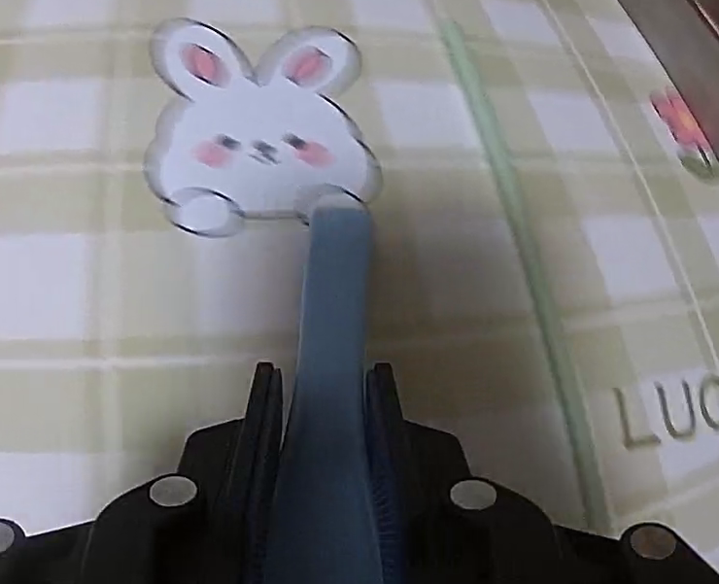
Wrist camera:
Query: For the log: distance between the point at 70,132 and the point at 711,304? [mm]
Result: approximately 238mm
Query: Tell me if the point at 648,66 is nearer to the camera than 200mm. (Y/N)
Result: N
Query: Given the point at 331,165 and the point at 586,528, return the one farther from the camera.
Result: the point at 331,165
Query: What's the z-distance of the point at 711,304 from the camera? [mm]
Result: approximately 204mm
Query: Of the point at 30,370 and the point at 712,122, which has the smaller depth?
Result: the point at 30,370
